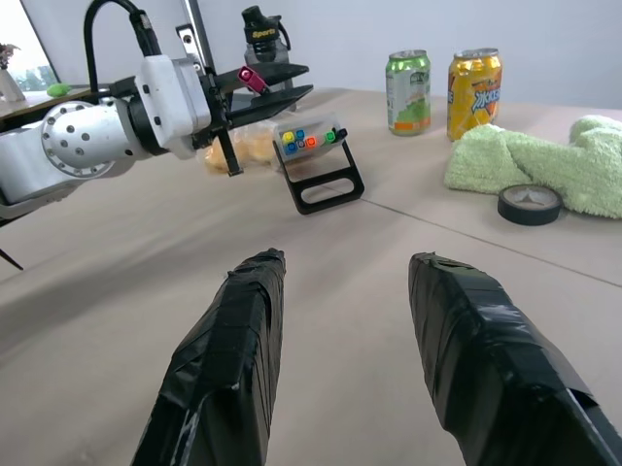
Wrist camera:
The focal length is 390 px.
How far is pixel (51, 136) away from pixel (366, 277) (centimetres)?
Somewhere around 26.1cm.

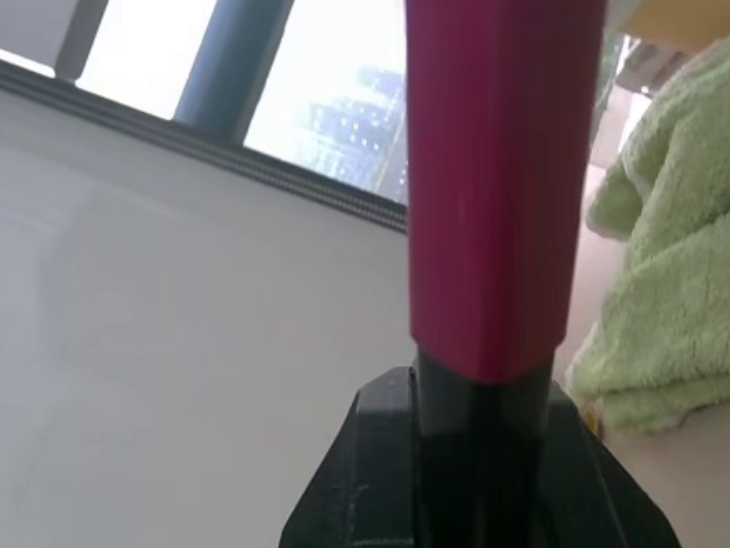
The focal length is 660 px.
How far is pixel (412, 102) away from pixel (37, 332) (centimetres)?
Somewhere around 70.1cm.

